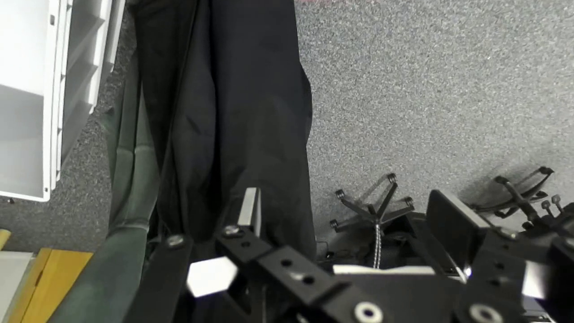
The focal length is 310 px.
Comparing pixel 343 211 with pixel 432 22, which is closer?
pixel 432 22

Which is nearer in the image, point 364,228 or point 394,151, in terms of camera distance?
point 394,151

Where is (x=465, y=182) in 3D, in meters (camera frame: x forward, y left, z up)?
(2.399, -1.433, -0.166)

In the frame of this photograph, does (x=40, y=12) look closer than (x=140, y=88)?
No

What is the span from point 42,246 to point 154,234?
2.28m

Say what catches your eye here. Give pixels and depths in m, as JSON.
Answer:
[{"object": "hoodie", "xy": [264, 112], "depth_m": 0.460}]

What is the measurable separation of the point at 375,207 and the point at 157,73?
2.16 meters

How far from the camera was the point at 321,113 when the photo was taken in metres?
1.72

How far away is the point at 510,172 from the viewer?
2390 millimetres

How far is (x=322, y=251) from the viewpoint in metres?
2.80

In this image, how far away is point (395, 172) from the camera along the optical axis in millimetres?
2178

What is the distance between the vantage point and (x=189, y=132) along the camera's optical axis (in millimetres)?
453

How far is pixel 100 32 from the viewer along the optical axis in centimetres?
92.0

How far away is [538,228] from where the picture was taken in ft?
7.47

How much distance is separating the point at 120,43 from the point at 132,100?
816 millimetres

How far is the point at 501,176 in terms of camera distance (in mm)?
2409

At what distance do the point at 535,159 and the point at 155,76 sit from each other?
109.07 inches

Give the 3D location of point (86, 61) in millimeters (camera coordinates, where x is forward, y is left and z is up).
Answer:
(925, 591, 301)
